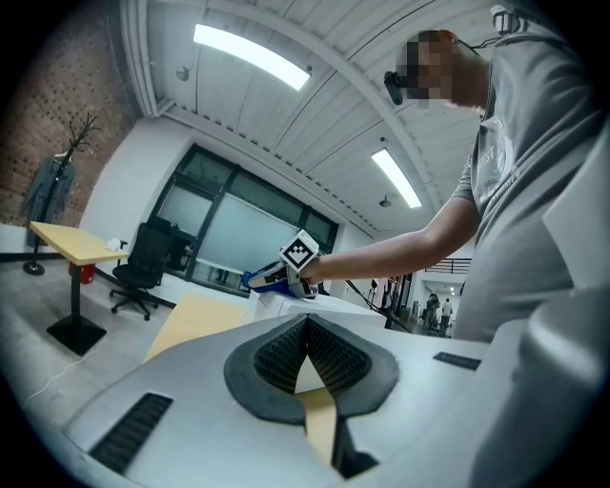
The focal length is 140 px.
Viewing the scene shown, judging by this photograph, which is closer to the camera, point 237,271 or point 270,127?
point 270,127

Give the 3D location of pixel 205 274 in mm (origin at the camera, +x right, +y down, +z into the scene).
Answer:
(-1758, 542, 2158)

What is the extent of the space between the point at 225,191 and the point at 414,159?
2947mm

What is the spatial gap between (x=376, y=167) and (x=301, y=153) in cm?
124.2

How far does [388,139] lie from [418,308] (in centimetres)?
813.7

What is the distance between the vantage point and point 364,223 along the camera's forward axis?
3.719 meters

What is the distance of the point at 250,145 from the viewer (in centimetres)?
213.3

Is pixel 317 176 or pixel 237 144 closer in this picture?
pixel 237 144

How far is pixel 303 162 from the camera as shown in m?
2.383

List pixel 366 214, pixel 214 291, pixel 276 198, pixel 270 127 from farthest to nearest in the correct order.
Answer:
pixel 366 214, pixel 276 198, pixel 214 291, pixel 270 127

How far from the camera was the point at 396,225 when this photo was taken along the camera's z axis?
3.408 metres

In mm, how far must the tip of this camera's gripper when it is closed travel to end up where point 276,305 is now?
236

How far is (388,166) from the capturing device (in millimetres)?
1456

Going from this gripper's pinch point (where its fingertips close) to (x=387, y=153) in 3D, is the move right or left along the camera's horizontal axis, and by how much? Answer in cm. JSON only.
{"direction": "right", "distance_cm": 86.8}

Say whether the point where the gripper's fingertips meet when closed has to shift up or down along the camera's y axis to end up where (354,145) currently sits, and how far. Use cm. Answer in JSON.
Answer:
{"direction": "up", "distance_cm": 143.0}

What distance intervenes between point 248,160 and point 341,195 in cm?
200.1

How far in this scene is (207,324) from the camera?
48.8 cm

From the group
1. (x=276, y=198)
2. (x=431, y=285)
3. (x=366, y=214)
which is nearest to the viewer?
(x=276, y=198)

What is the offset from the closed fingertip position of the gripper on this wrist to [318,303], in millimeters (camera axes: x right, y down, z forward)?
(25, 117, 280)

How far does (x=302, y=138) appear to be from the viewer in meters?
1.877

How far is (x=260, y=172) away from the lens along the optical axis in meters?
2.484

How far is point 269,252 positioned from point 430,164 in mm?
3049

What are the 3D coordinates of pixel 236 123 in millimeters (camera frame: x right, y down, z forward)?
(-1123, -1922, 1766)

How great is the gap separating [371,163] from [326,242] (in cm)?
210.8

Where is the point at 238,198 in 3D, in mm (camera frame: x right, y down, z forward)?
(-1278, -840, 2475)

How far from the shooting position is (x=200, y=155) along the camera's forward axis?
2.069 meters

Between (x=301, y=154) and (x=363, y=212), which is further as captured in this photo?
(x=363, y=212)
